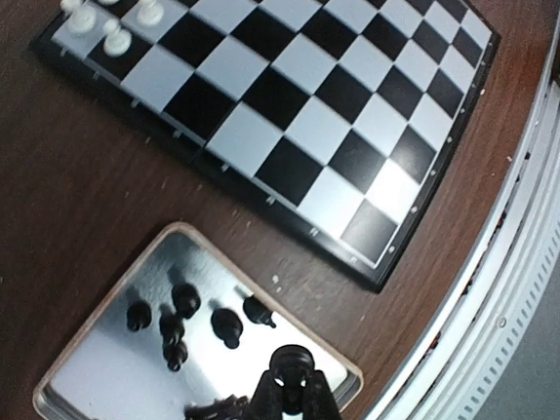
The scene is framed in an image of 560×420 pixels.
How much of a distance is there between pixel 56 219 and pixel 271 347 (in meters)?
0.16

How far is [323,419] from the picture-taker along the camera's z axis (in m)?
0.07

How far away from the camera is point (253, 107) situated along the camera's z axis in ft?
0.60

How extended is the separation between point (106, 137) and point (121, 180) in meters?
0.03

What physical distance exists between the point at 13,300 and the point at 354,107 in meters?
0.26

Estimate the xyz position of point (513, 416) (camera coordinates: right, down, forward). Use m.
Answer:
(0.267, 0.238, 0.259)

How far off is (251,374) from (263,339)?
0.087 ft

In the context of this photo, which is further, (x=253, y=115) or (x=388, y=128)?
(x=388, y=128)

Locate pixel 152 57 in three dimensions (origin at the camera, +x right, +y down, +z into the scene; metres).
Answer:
(-0.075, -0.090, 0.170)

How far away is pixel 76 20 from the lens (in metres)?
0.15

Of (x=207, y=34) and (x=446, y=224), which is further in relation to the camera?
(x=446, y=224)

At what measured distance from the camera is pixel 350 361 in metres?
0.21

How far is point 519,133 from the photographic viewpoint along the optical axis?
26.4 centimetres

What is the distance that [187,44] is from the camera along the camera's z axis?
0.574ft

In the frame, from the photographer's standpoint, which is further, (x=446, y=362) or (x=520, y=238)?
(x=520, y=238)

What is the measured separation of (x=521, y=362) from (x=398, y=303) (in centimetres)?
19.6

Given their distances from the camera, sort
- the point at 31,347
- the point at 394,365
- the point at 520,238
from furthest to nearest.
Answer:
the point at 520,238
the point at 394,365
the point at 31,347

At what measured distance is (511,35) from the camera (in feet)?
0.89

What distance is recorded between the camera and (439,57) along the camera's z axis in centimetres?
21.9

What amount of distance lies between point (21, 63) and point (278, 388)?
24.4 centimetres

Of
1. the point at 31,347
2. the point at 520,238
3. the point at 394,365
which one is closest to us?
the point at 31,347

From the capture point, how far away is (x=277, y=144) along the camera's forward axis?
18.7 cm

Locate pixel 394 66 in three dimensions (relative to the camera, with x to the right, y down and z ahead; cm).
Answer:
(8.0, -10.1, 20.7)
